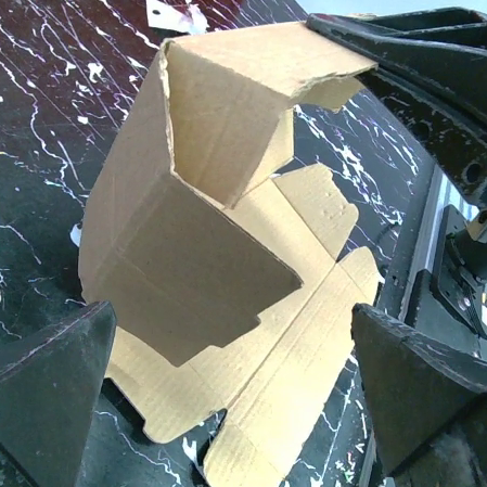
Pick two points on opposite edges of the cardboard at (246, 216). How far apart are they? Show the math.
Actual size ≈ 19.4 cm
Edge pixels: (144, 430), (331, 42)
Size in the image = √((331 − 144)² + (430 − 42)²) = 431 px
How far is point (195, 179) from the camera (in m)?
0.146
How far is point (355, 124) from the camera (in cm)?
53.2
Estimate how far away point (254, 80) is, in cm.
12.8
